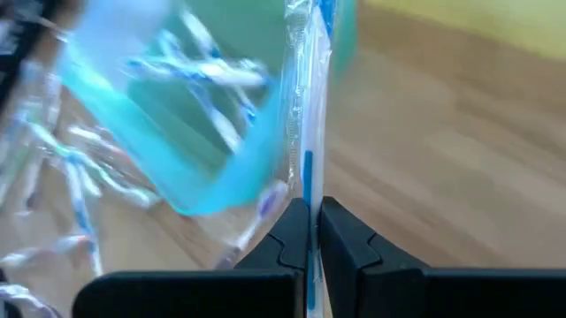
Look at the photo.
Comparing the point at 26,109 with the blue-accented toothbrush located at 308,132, the object at greater depth is the point at 26,109.
In camera coordinates, the point at 472,136 has a depth of 0.173 metres.
Relative to the point at 484,216, the point at 44,65 is further back by 0.269 metres.
From the viewpoint of this photo, the point at 479,160 is 0.169 metres away.
Seen from the camera, the point at 413,121 lies at a depth of 0.189 metres.
Relative to the camera, the point at 392,129 sits at a depth of 0.195 metres.
